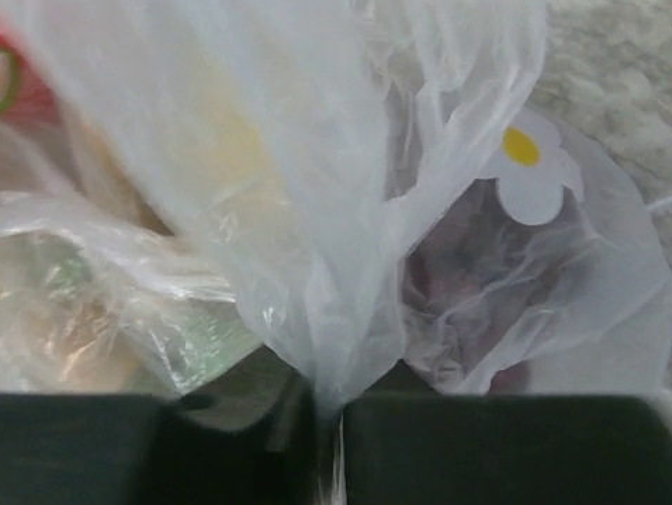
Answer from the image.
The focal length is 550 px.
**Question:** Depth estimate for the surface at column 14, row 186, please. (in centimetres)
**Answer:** The surface at column 14, row 186 sits about 17.5 cm away.

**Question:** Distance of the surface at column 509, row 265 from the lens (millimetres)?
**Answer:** Roughly 152 mm.

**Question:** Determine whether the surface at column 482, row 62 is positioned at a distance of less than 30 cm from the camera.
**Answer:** yes

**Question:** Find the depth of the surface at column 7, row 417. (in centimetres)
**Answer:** Close to 3.4 cm.

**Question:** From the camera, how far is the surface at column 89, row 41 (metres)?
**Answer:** 0.184 m, roughly.

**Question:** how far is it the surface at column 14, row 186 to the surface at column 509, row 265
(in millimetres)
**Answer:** Roughly 153 mm.

